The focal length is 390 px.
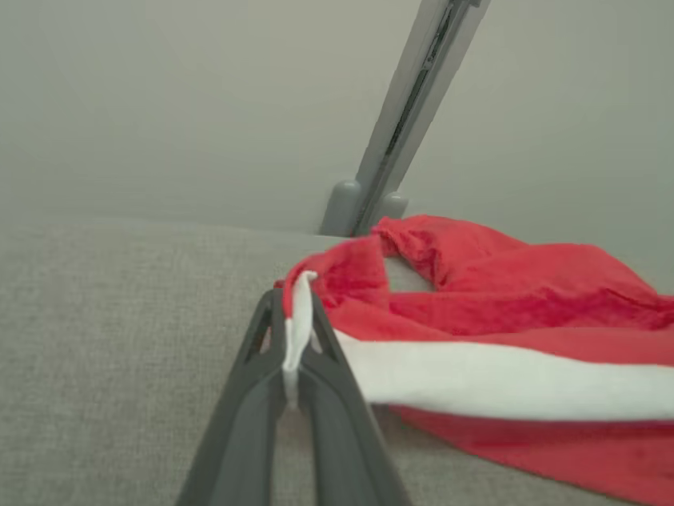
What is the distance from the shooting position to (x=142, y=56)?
1.229 feet

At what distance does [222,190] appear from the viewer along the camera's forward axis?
0.52 metres

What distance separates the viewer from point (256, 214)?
1.881ft

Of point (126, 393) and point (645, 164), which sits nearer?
point (126, 393)

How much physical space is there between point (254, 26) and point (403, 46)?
0.16 m

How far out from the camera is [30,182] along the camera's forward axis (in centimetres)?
42.9

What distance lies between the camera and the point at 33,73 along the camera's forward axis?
1.158 ft

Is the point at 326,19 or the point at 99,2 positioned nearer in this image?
the point at 99,2

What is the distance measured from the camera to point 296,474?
128 millimetres

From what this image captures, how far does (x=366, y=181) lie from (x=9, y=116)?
42.0 cm

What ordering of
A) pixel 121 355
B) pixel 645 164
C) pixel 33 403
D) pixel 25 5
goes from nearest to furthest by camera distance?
pixel 33 403 → pixel 121 355 → pixel 25 5 → pixel 645 164

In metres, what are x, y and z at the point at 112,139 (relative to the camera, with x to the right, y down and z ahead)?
(-0.255, -0.130, 0.426)

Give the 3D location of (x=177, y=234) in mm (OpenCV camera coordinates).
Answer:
(-87, -11, 208)

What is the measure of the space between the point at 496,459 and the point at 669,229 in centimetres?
77.2

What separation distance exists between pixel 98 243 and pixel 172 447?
0.367 ft

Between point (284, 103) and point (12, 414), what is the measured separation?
41.1 cm

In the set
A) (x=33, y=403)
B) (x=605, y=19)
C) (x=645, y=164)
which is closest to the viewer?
(x=33, y=403)

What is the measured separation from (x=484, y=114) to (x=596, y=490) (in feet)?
1.43

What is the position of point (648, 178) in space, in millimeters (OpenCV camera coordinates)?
(471, -112, 624)

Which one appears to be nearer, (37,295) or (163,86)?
(37,295)

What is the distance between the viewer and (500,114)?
50.5 centimetres

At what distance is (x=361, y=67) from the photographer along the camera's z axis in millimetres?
440

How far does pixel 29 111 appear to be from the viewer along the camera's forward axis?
377mm
